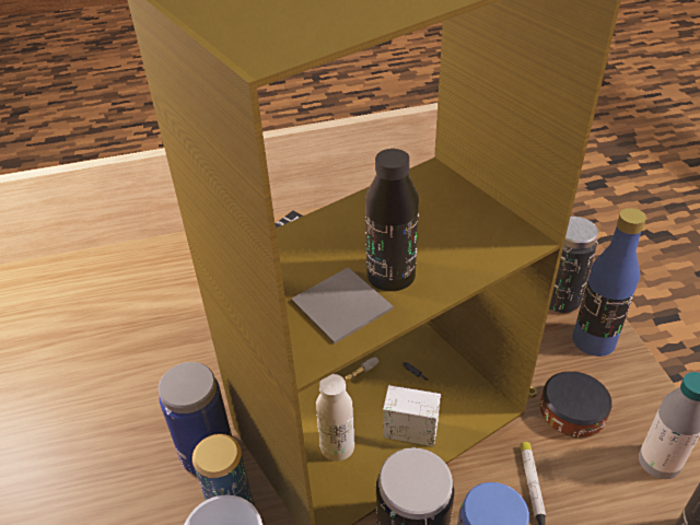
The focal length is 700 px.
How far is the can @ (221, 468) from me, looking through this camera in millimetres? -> 739 mm
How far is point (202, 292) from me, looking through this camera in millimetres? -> 746 mm
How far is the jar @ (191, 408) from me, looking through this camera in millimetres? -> 786 mm
